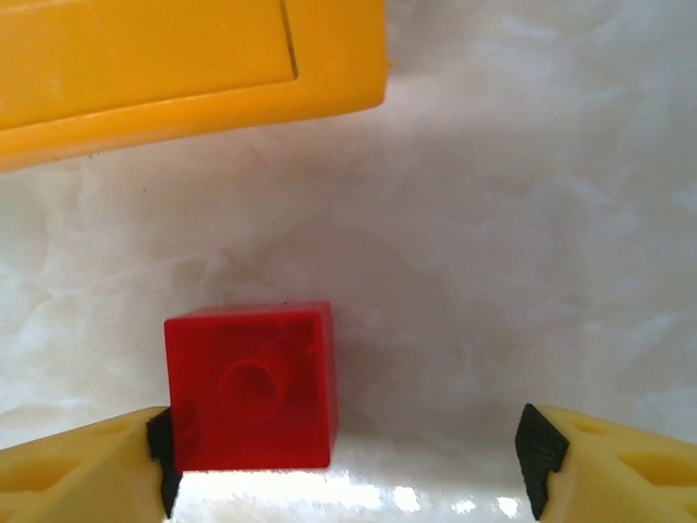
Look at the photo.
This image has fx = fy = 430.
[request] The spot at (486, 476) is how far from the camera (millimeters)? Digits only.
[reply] 106
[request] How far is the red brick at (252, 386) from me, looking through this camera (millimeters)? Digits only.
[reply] 87
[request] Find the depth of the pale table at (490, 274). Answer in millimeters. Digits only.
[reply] 104
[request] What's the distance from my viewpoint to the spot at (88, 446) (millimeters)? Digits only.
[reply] 72
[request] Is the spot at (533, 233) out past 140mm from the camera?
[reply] No
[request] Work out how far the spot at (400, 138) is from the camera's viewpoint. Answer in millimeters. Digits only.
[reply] 104
